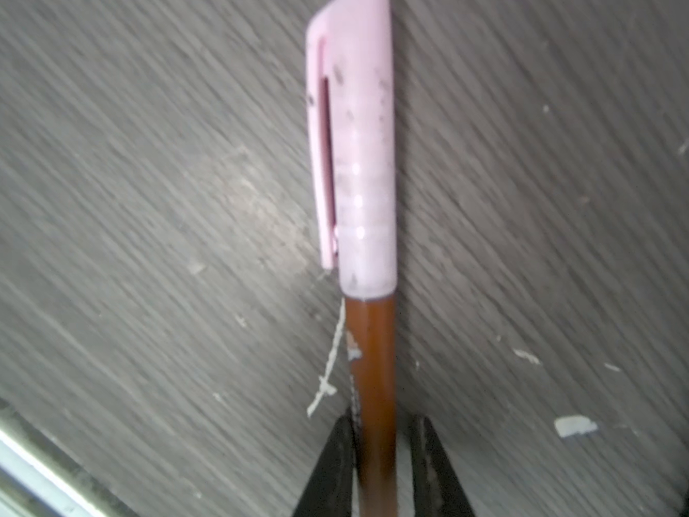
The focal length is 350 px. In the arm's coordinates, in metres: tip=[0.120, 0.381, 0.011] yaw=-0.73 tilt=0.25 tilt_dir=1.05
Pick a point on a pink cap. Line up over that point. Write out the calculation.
Pink cap: at (358, 137)
Where the gripper would land: (384, 426)
Error right in the picture ≈ -0.004 m
Error up in the picture ≈ 0.073 m
Picture right, in the arm's axes = (cos(yaw), sin(yaw)) = (cos(-0.73), sin(-0.73)) = (0.745, -0.667)
Picture up, in the arm's axes = (-sin(yaw), cos(yaw)) = (0.667, 0.745)
Move = error right × picture right + error up × picture up = -0.004 × (0.745, -0.667) + 0.073 × (0.667, 0.745) = (0.046, 0.057) m
Goal = tip + move = (0.120, 0.381) + (0.046, 0.057) = (0.166, 0.438) m
Length of the move = √(0.046² + 0.057²) = 0.073 m
Lined up before moving (within 0.02 m)? 0.073 ≥ 0.02, so no
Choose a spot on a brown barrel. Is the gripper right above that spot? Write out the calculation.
Brown barrel: at (375, 361)
Where the gripper would land: (384, 426)
Error right in the picture ≈ -0.001 m
Error up in the picture ≈ 0.026 m
Picture right, in the arm's axes = (cos(yaw), sin(yaw)) = (cos(-0.73), sin(-0.73)) = (0.745, -0.667)
Picture up, in the arm's axes = (-sin(yaw), cos(yaw)) = (0.667, 0.745)
Move = error right × picture right + error up × picture up = -0.001 × (0.745, -0.667) + 0.026 × (0.667, 0.745) = (0.017, 0.020) m
Goal = tip + move = (0.120, 0.381) + (0.017, 0.020) = (0.137, 0.401) m
Length of the move = √(0.017² + 0.020²) = 0.026 m
Lined up (within 0.02 m)? 0.026 ≥ 0.02, so no
